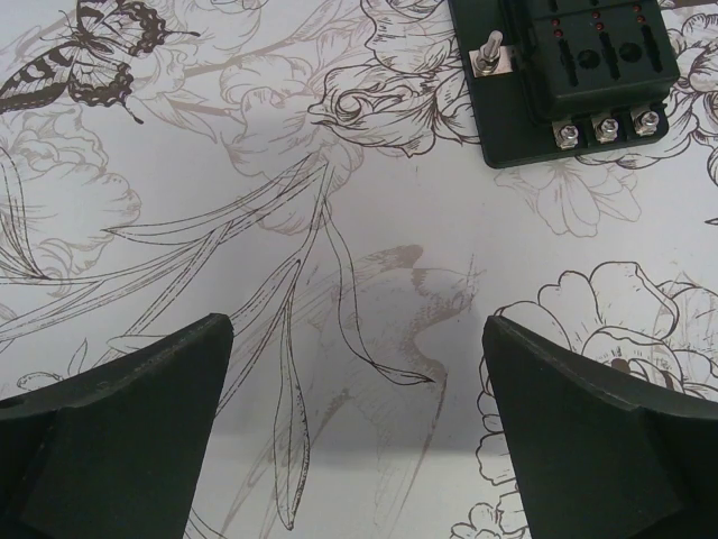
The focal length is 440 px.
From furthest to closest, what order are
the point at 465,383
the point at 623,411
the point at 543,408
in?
the point at 465,383
the point at 543,408
the point at 623,411

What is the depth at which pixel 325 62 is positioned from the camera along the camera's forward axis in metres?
0.183

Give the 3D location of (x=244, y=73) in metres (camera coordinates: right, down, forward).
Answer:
(-0.049, -0.083, 0.184)

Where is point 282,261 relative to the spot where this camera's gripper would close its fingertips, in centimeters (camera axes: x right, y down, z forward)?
(-2.4, -2.2, 2.0)

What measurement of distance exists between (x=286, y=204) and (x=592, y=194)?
0.390 feet

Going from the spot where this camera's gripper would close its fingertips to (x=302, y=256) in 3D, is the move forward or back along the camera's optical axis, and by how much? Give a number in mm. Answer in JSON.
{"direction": "forward", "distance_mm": 20}

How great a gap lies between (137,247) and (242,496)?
10.3cm

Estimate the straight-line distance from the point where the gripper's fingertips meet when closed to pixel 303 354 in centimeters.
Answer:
2.4

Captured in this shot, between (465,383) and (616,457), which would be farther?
(465,383)

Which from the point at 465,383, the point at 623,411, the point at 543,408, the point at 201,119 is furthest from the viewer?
the point at 201,119

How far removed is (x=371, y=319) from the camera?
0.164 metres

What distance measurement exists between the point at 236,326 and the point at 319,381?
0.038m

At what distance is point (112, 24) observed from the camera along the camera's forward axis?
0.627 feet

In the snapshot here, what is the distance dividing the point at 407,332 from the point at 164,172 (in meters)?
0.117

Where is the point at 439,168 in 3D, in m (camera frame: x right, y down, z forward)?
(0.031, -0.040, 0.173)

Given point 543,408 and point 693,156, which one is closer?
point 543,408

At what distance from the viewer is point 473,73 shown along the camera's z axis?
0.175 m

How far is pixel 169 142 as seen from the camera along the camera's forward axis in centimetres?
18.0

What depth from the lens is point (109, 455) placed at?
7.9cm

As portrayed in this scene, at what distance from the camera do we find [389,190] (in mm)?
172

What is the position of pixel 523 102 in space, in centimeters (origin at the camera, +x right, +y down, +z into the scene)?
(6.4, -6.5, 17.0)

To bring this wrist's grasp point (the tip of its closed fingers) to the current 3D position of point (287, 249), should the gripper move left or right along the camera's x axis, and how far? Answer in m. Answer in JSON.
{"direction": "left", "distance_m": 0.021}

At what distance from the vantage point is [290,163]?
176mm

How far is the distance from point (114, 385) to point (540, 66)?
0.548 ft

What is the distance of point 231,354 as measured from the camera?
0.539 feet

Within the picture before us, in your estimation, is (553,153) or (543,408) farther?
(553,153)

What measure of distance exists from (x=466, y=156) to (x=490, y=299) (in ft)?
0.187
